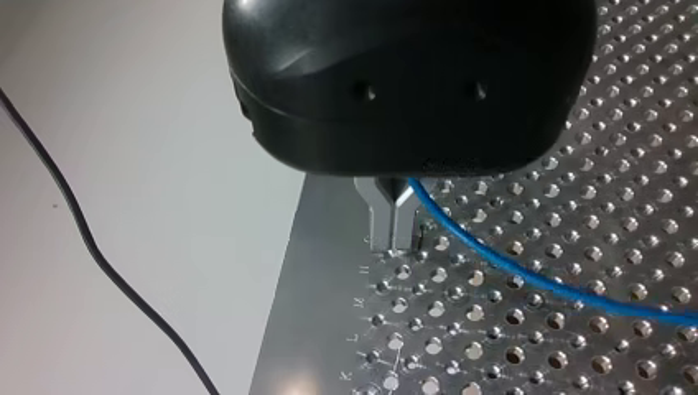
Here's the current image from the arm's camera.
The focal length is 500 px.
(1) Distance from the point at (84,83) to the point at (442,372)? Use cm.
Solution: 37.3 centimeters
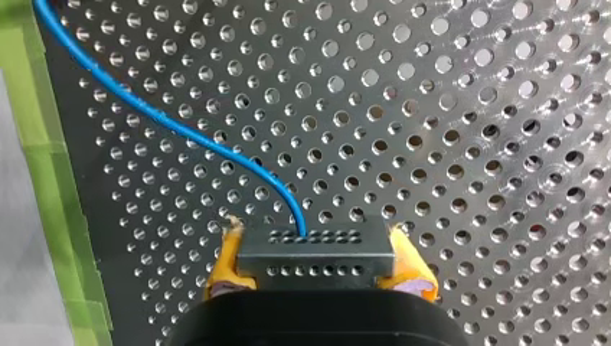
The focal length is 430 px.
(2) Distance from the point at (146,45) to the point at (195,170)? Use cm.
Solution: 8.4 centimeters
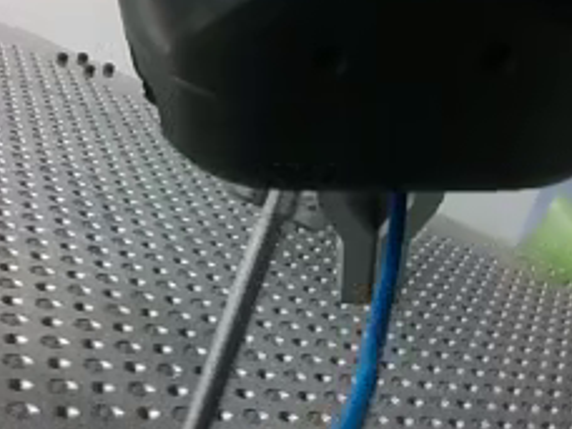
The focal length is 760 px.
(3) Distance from the point at (339,139) to the point at (21,302)? Use cm.
Solution: 26.0 centimeters
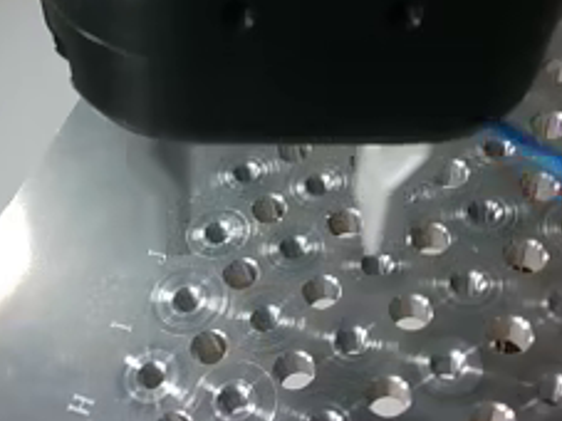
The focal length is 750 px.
(4) Distance from the point at (33,385) to the point at (461,172)? Use cm.
Solution: 11.4 centimeters
